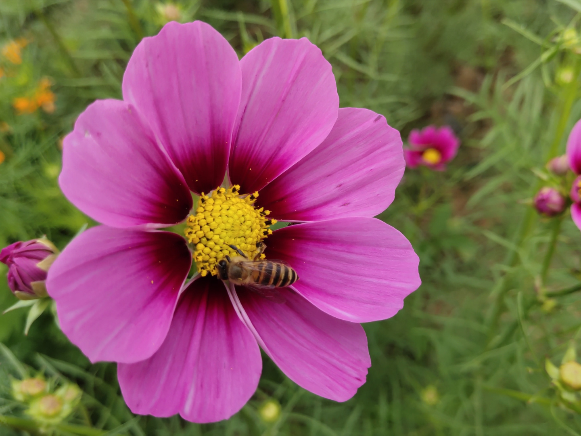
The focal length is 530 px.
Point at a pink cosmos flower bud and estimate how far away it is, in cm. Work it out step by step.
Position in the image: (28, 267)
Edge pixels: (22, 298), (34, 239)
Span in pixels = sqrt((34 - 22)**2 + (298 - 239)**2) = 60 px
Actual span ~ 1.0 cm
Distance from the camera = focal length * actual span / span in pixels = 530 * 1.0 / 60 = 8.8 cm
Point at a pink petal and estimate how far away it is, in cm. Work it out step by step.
Position in the image: (187, 97)
Edge pixels: (170, 22), (209, 190)
Span in pixels = sqrt((209 - 170)**2 + (190 - 22)**2) = 172 px
Actual span ~ 2.7 cm
Distance from the camera = focal length * actual span / span in pixels = 530 * 2.7 / 172 = 8.3 cm
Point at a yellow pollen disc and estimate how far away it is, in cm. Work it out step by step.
Position in the image: (226, 227)
Edge pixels: (193, 254), (258, 195)
Span in pixels = sqrt((258 - 193)**2 + (254 - 195)**2) = 88 px
Actual span ~ 1.5 cm
Distance from the camera = focal length * actual span / span in pixels = 530 * 1.5 / 88 = 9.0 cm
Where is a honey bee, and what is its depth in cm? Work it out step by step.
Position in the image: (256, 271)
Edge pixels: (217, 265), (298, 277)
Span in pixels = sqrt((298 - 217)**2 + (277 - 265)**2) = 82 px
Actual span ~ 1.4 cm
Distance from the camera = focal length * actual span / span in pixels = 530 * 1.4 / 82 = 9.0 cm
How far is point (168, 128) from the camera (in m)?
0.085
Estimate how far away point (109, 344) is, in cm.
7.3
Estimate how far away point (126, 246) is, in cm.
7.9
